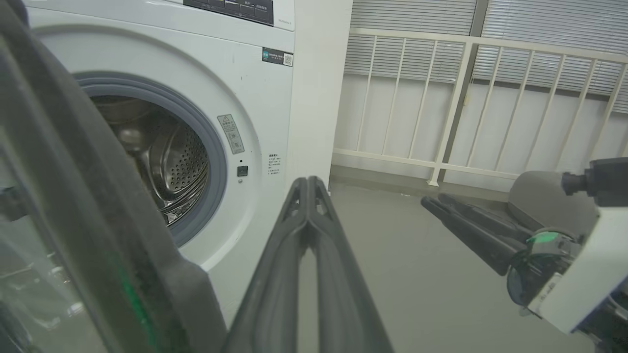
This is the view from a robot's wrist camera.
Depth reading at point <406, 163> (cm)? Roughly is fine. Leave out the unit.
195
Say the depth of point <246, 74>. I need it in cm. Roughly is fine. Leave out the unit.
44
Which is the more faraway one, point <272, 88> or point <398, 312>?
point <398, 312>
